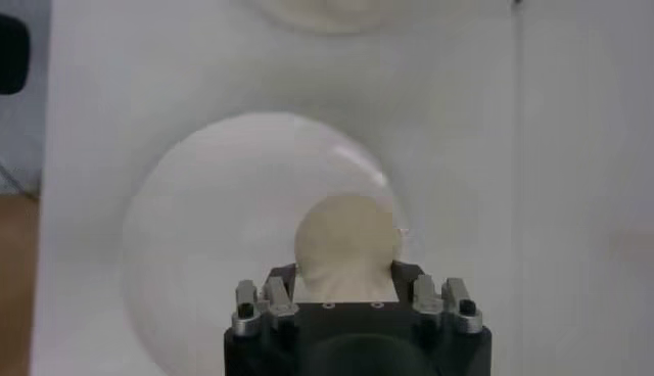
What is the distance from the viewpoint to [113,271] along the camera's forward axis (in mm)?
335

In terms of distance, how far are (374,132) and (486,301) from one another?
0.287 metres

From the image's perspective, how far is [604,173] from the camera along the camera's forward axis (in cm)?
55.3

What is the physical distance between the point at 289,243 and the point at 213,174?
11.4 cm

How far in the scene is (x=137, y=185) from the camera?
1.128 feet

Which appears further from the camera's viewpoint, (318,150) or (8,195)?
(8,195)

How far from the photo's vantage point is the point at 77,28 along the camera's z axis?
332 millimetres

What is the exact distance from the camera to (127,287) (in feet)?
1.067

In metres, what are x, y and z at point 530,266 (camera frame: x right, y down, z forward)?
(0.301, 0.107, 0.499)

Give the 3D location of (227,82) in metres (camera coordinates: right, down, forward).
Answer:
(-0.114, -0.125, 0.374)

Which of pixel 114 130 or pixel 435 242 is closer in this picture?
pixel 114 130

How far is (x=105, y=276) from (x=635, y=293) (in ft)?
2.576

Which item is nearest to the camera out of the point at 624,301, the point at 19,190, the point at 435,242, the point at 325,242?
the point at 325,242

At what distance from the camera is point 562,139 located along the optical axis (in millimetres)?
526

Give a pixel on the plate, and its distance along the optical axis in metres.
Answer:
(205,226), 0.358 metres

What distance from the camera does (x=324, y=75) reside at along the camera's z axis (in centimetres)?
40.9

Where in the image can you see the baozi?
(346,242)

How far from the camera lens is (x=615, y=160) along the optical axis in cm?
56.2

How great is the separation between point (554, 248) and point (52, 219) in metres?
0.646
